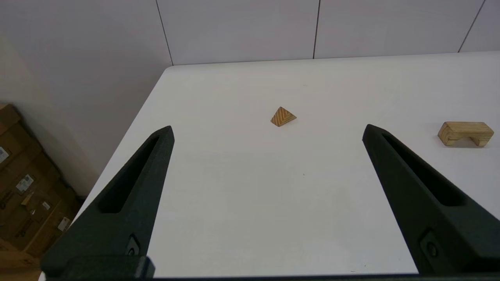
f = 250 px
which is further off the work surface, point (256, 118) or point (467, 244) point (467, 244)
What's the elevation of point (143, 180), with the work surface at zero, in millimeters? 223
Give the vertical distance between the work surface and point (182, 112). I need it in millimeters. 0
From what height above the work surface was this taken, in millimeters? 285
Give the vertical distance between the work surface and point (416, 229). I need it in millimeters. 206
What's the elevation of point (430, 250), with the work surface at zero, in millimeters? 207
